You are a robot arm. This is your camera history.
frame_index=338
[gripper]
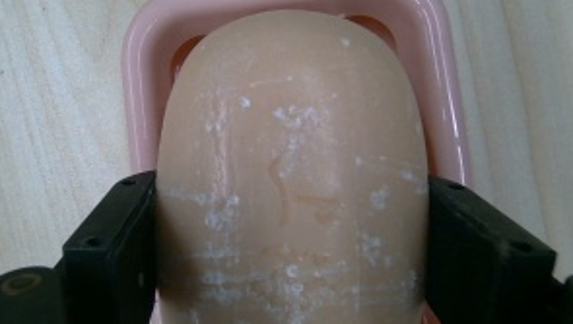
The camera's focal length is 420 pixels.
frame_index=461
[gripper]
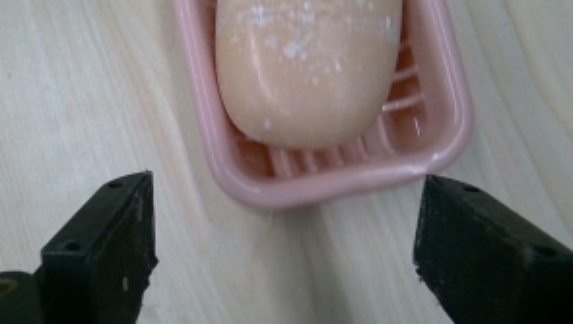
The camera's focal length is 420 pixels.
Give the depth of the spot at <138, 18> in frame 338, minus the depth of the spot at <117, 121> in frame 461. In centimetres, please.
-5.9

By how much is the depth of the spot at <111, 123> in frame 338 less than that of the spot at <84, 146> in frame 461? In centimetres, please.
2.6

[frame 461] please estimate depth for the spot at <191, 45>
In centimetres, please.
13.5

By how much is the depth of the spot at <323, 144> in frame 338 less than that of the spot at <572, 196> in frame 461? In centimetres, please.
10.1

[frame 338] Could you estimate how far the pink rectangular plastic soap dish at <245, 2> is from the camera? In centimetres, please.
10.8

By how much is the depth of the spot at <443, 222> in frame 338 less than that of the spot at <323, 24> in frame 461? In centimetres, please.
4.4

